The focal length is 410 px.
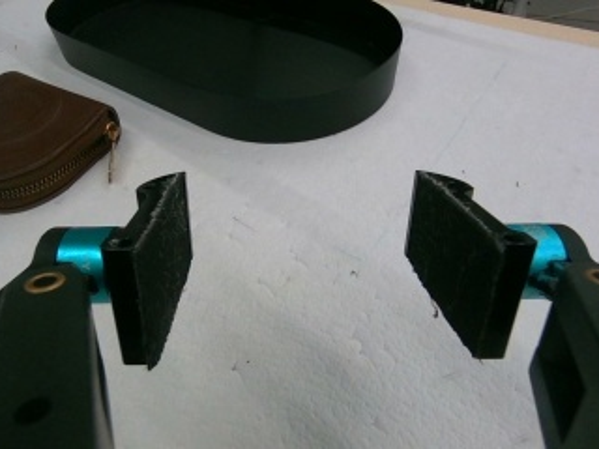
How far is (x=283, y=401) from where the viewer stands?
5.60 inches

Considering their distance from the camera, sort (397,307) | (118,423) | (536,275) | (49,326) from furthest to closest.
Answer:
(397,307), (118,423), (536,275), (49,326)

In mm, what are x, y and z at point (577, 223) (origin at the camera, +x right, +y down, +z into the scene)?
(124, 0, 192)

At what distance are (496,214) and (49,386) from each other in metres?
0.19

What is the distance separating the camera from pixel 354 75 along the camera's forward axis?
11.10 inches

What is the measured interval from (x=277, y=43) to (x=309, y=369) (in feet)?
0.84

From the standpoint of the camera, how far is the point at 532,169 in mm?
217

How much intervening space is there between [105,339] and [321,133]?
155 millimetres

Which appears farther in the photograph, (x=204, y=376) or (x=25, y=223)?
(x=25, y=223)

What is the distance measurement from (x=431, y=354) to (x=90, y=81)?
292 mm

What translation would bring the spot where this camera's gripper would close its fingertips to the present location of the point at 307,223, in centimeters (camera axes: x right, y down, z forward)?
(0.4, -0.7, 8.3)

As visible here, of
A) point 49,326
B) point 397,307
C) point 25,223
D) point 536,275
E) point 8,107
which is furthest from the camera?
point 8,107

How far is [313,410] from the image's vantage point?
14.0 centimetres

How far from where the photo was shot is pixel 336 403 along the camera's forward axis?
14.2 cm

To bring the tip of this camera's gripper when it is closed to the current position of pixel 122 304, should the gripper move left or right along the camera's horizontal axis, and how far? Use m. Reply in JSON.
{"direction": "left", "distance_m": 0.033}

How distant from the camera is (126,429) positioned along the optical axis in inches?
5.36

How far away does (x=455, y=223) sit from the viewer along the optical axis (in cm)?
8.9

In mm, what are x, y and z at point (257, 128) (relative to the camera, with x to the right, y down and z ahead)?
(-24, -55, 229)

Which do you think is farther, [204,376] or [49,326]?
[204,376]

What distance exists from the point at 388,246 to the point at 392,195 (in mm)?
32

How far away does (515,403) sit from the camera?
0.14m

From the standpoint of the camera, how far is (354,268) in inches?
7.02

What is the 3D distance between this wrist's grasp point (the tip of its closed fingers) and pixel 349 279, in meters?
0.07

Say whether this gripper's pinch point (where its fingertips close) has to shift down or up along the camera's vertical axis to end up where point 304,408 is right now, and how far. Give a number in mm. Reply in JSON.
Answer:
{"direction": "down", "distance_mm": 57}

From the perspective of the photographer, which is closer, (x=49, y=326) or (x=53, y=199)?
(x=49, y=326)

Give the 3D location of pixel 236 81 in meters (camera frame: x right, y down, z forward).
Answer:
(-0.044, -0.101, 0.283)

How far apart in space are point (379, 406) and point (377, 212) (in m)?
0.09
